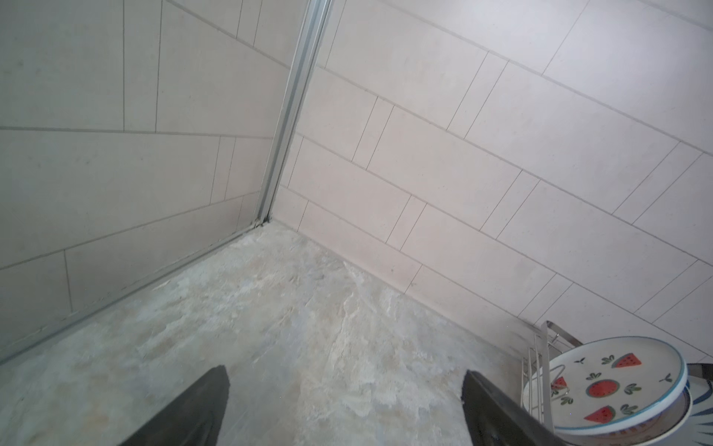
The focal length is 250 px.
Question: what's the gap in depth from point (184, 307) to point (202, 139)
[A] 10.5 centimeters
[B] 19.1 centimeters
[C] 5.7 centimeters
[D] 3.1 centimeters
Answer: C

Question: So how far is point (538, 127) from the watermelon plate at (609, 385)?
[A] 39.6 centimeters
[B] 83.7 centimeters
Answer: A

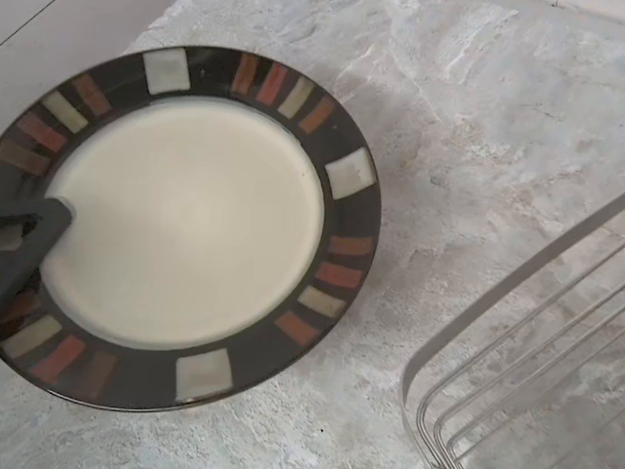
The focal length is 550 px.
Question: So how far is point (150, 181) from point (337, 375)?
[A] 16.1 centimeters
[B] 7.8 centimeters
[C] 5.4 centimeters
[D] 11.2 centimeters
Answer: A

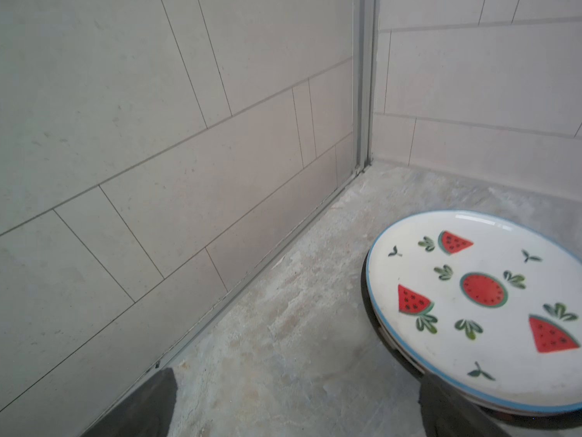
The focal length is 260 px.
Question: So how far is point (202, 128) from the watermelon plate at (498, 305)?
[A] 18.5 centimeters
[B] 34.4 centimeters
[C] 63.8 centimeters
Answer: B

